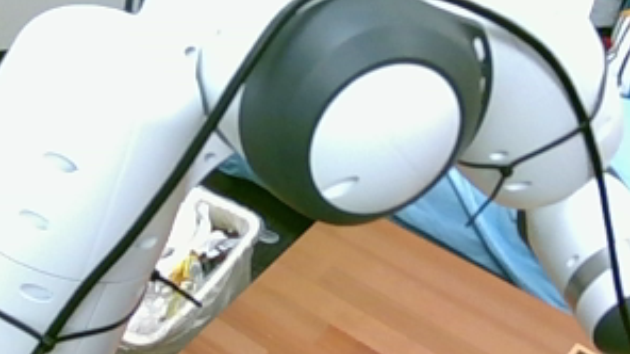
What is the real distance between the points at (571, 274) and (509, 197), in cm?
19.6
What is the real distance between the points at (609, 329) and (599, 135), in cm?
21.9
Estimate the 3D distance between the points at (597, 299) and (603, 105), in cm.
22.2
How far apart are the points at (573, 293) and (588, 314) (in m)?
0.02
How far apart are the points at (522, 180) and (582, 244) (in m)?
0.21
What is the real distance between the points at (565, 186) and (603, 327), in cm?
19.3
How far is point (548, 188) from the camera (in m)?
0.49
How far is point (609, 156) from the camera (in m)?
0.49
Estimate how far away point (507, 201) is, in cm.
51.8
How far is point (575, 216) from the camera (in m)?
0.68
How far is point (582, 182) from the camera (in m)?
0.50
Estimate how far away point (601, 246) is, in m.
0.66
